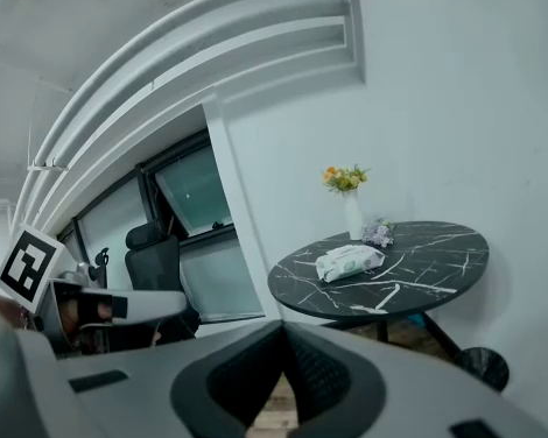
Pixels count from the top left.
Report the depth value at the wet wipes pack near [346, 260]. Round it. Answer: 0.4 meters.
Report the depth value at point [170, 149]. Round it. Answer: 1.4 meters.
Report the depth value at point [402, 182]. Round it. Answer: 0.9 meters.
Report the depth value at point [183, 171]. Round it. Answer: 1.6 meters.
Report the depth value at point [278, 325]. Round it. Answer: 0.1 meters.
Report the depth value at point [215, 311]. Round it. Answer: 1.6 meters.
